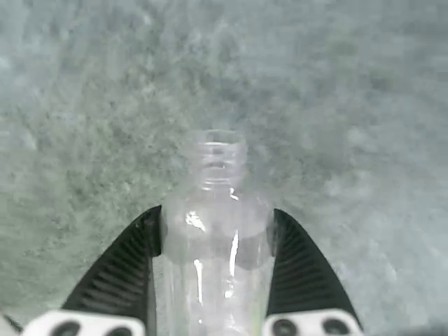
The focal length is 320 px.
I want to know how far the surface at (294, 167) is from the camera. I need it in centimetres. Approx. 13.8 cm
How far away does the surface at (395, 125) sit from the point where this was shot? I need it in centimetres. Approx. 13.1 cm
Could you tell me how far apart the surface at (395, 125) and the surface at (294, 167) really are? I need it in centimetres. Approx. 4.4 cm
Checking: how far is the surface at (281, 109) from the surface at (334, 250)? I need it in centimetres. Approx. 7.9 cm
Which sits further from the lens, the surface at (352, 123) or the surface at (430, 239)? The surface at (430, 239)
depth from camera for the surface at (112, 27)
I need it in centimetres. Approx. 11.1 cm
